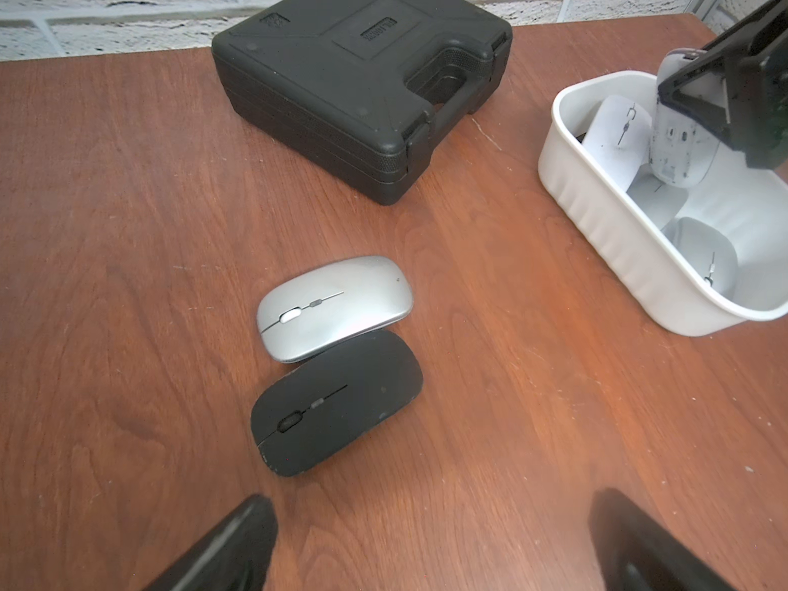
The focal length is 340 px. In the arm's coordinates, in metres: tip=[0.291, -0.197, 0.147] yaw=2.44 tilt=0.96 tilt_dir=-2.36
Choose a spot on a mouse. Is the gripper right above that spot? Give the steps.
Mouse: pixel (349, 298)
Going straight down, the gripper lands at: (408, 500)
Error right in the picture ≈ -0.049 m
Error up in the picture ≈ 0.120 m
Picture right, in the arm's axes = (cos(yaw), sin(yaw)) = (cos(2.44), sin(2.44)) = (-0.764, 0.645)
Picture up, in the arm's axes = (-sin(yaw), cos(yaw)) = (-0.645, -0.764)
Move = error right * picture right + error up * picture up = -0.049 * (-0.764, 0.645) + 0.120 * (-0.645, -0.764) = (-0.040, -0.123) m
New position = tip + move = (0.291, -0.197) + (-0.040, -0.123) = (0.251, -0.320) m
Distance to move = sqrt((-0.040)^2 + (-0.123)^2) = 0.129 m
Lined up (within 0.02 m)? 0.129 >= 0.02, so no
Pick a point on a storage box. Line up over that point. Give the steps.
Storage box: pixel (359, 78)
Going straight down, the gripper lands at: (408, 500)
Error right in the picture ≈ -0.057 m
Error up in the picture ≈ 0.289 m
Picture right, in the arm's axes = (cos(yaw), sin(yaw)) = (cos(2.44), sin(2.44)) = (-0.764, 0.645)
Picture up, in the arm's axes = (-sin(yaw), cos(yaw)) = (-0.645, -0.764)
Move = error right * picture right + error up * picture up = -0.057 * (-0.764, 0.645) + 0.289 * (-0.645, -0.764) = (-0.143, -0.258) m
New position = tip + move = (0.291, -0.197) + (-0.143, -0.258) = (0.148, -0.455) m
Distance to move = sqrt((-0.143)^2 + (-0.258)^2) = 0.295 m
Lined up before the move (within 0.02 m)? 0.295 >= 0.02, so no
